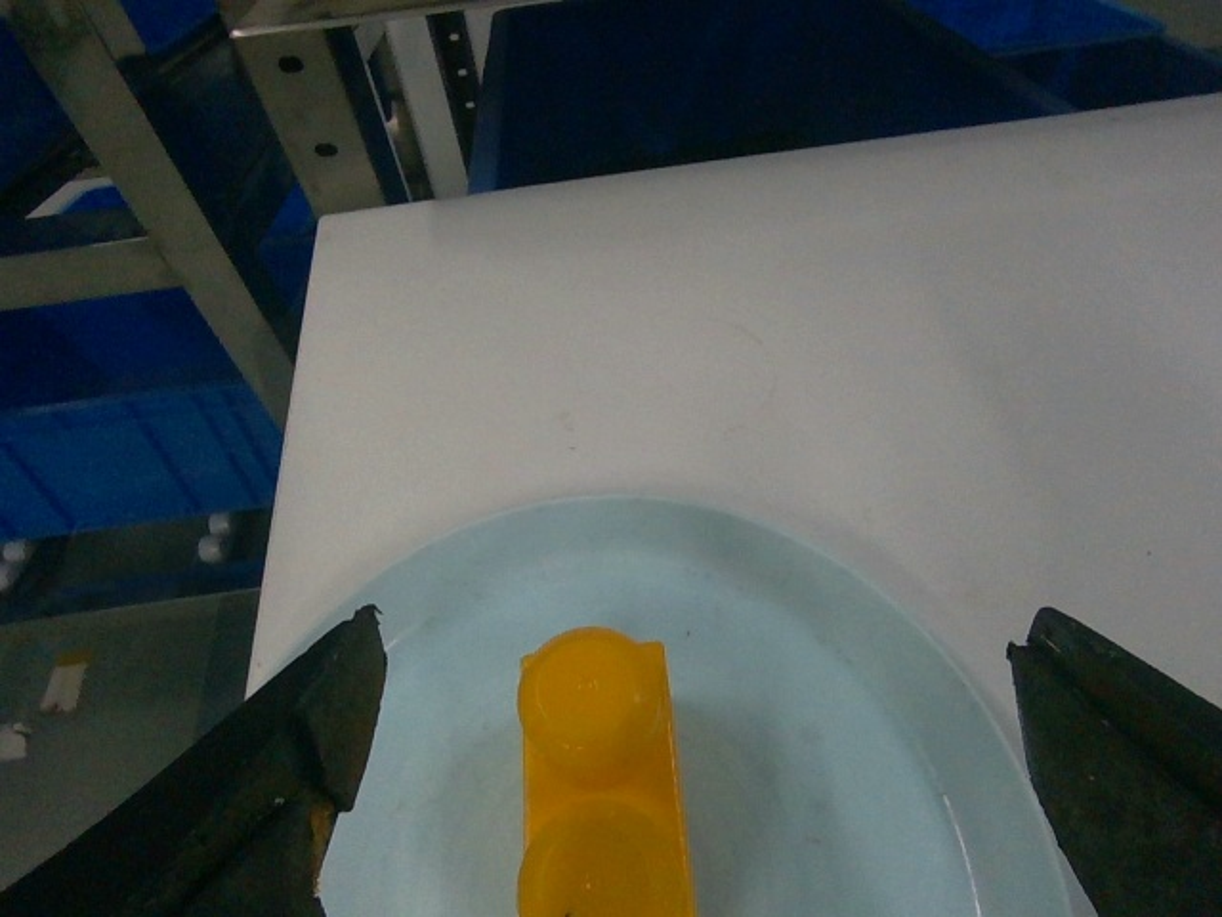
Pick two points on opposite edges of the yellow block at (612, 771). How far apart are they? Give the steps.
True size: about 2.9 cm
Edges: (524, 771), (678, 771)
Size in the image = 678 - 524 = 154 px
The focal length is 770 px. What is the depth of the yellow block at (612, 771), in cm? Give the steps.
Depth = focal length * true size / size in the image = 770 * 2.9 / 154 = 14.5 cm
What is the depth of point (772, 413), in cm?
25.5
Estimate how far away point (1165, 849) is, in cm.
7.7
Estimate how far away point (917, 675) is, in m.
0.185
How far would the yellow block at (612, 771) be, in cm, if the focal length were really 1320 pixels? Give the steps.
Depth = focal length * true size / size in the image = 1320 * 2.9 / 154 = 24.9 cm
